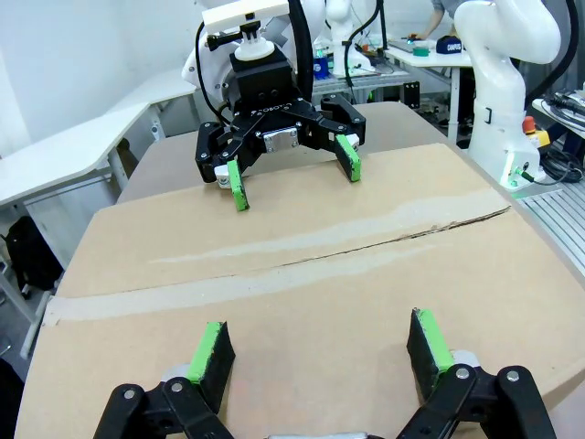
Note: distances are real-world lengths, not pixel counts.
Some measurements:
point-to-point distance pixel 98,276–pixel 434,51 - 213.8 centimeters.
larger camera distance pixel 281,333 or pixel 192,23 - Pixel 192,23.
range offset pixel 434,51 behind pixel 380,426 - 161.4 centimeters.
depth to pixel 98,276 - 20.8 centimeters.
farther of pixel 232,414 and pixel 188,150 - Pixel 188,150.
